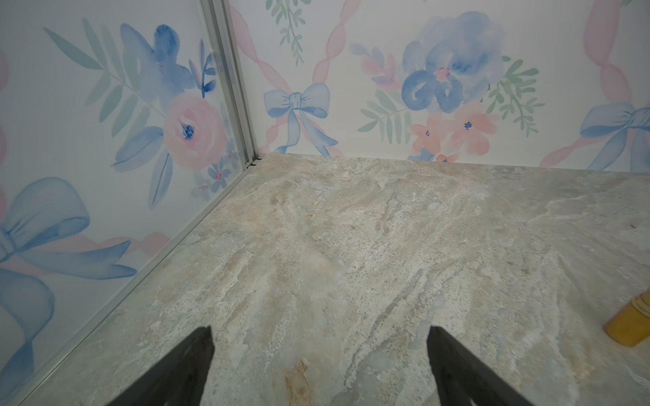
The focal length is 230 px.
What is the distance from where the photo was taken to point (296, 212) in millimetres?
334

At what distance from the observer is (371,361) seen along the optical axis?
0.581 ft

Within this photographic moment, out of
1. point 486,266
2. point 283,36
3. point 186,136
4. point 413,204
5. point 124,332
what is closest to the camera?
point 124,332

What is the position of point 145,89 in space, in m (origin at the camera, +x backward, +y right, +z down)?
(-0.304, -0.234, -0.145)

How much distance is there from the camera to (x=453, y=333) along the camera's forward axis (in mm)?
190

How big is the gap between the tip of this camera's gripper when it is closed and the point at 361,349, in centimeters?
11.2

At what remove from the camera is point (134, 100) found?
0.954 ft

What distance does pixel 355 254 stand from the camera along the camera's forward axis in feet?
0.868

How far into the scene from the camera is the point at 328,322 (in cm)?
20.4

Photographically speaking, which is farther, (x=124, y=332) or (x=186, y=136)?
(x=186, y=136)

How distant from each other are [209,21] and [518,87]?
20.89 inches

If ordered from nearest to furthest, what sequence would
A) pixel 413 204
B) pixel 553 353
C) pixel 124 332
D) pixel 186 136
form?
pixel 553 353 → pixel 124 332 → pixel 413 204 → pixel 186 136

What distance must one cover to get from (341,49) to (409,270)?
363mm

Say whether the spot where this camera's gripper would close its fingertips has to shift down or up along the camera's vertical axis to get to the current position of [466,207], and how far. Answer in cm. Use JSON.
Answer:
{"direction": "up", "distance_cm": 4.7}

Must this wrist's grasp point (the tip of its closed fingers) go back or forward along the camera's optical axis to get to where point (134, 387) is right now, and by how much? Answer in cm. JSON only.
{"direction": "back", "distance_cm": 3.3}

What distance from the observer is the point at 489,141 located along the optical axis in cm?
42.3

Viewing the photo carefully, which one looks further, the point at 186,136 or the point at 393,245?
the point at 186,136

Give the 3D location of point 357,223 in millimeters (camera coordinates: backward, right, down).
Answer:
(-308, 50, 23)

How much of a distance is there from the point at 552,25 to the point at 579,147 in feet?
0.653

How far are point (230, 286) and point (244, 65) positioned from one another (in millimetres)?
405

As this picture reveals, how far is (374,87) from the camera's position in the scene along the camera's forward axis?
0.420 metres

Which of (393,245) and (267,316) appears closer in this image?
(267,316)

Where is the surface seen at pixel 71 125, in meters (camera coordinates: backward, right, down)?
(-0.232, -0.253, -0.077)

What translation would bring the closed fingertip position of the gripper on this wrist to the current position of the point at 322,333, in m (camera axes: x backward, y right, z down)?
(-0.101, 0.002, 0.053)

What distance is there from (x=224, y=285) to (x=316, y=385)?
13.1 centimetres

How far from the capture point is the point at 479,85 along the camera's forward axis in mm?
383

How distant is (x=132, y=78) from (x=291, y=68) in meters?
0.253
